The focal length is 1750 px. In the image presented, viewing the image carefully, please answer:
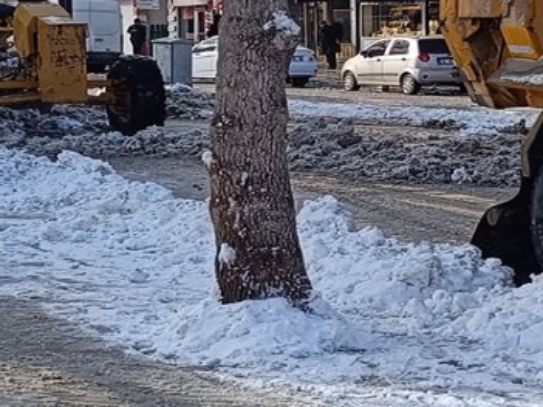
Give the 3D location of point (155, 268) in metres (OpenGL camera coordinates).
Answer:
(-0.74, -0.41, -11.14)

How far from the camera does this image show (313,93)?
124 ft

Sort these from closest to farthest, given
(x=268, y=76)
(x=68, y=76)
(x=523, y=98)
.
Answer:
1. (x=268, y=76)
2. (x=523, y=98)
3. (x=68, y=76)

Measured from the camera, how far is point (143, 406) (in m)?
7.43

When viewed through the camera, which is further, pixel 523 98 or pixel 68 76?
pixel 68 76

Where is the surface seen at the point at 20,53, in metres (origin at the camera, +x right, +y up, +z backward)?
(-3.17, 1.90, -21.98)

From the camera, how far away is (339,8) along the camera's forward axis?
5696 centimetres

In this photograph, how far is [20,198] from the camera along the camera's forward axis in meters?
14.7

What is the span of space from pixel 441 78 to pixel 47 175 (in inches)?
881

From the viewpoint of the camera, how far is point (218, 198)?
900cm

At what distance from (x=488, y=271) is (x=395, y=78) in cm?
2875

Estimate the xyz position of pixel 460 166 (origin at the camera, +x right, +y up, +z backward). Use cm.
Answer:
(191, 38, -1792)

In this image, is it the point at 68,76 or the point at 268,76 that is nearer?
the point at 268,76

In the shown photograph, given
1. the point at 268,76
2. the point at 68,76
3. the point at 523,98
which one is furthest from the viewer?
the point at 68,76

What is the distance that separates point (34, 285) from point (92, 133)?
1233 cm

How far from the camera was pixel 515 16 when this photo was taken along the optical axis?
33.5 ft

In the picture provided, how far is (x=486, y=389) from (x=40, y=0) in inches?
632

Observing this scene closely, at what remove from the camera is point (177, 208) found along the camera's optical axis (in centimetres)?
1307

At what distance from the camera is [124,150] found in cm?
2072

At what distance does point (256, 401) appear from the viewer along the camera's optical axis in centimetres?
750

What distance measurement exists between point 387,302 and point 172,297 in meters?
1.34

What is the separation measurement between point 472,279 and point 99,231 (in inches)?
151
